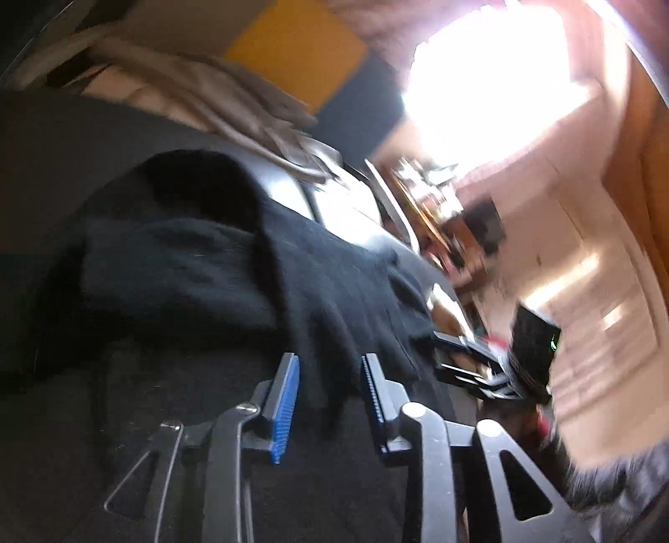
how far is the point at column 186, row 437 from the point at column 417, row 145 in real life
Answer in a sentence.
Measured in 3D, the distance from the point at column 417, row 145 to the point at column 186, row 437 is 1706 millimetres.
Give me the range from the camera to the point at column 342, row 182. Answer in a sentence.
In this image, the depth of the point at column 342, row 182 is roughly 794 millimetres.
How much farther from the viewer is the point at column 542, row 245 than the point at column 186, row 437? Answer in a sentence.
Compared with the point at column 186, row 437, the point at column 542, row 245 is farther from the lens by 2397 millimetres.
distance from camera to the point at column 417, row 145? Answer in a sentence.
From the viewpoint of this photo, the point at column 417, row 145 is 1347 millimetres away.
